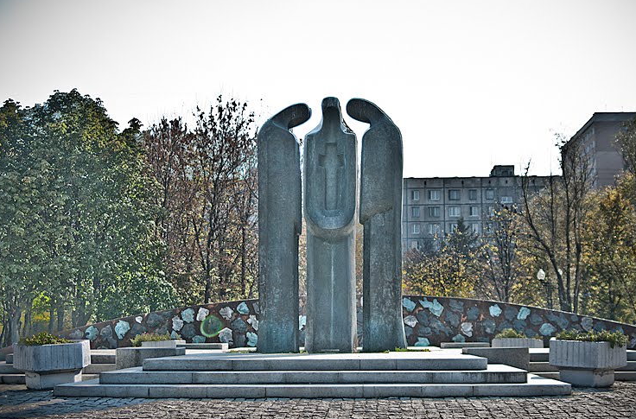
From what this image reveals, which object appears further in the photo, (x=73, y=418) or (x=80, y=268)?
(x=80, y=268)

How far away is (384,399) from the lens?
11.7m

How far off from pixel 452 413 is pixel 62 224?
2102 cm

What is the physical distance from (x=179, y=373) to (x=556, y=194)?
31.9 m

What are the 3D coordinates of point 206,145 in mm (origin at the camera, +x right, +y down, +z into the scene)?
(-4608, -2653, 34855)

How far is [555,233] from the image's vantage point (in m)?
38.2

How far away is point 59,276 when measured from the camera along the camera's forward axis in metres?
27.9

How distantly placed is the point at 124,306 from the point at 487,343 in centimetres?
1376

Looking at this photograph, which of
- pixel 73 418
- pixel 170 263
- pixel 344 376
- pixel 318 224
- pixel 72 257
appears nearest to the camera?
pixel 73 418

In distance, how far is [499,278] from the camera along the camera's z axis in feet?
171

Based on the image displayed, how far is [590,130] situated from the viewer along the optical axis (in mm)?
78502

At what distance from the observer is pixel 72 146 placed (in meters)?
28.9

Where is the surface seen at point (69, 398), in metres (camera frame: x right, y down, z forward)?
(-3.71, 2.83, 12.52)

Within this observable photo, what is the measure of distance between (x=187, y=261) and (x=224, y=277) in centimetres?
164

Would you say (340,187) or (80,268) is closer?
(340,187)

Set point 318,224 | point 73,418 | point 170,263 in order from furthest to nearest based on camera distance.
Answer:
point 170,263, point 318,224, point 73,418

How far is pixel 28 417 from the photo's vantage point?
34.6 ft

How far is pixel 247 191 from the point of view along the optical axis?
35.0 m

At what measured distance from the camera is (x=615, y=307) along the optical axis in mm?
36425

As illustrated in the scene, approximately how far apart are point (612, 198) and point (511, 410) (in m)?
29.6

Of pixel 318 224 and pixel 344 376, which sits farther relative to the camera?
pixel 318 224

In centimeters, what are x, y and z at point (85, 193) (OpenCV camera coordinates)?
(-787, -56, 2851)

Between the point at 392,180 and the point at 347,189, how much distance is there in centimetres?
88
